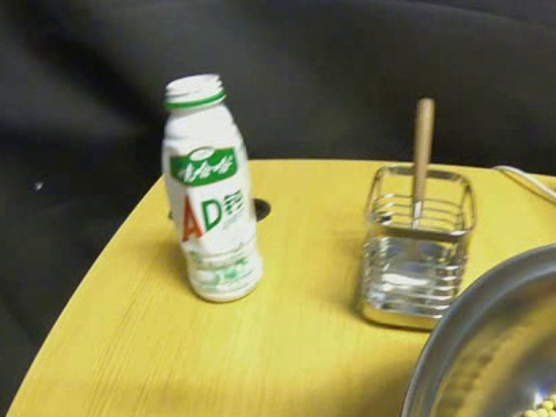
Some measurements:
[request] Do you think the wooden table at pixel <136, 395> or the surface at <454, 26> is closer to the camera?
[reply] Going with the wooden table at pixel <136, 395>.
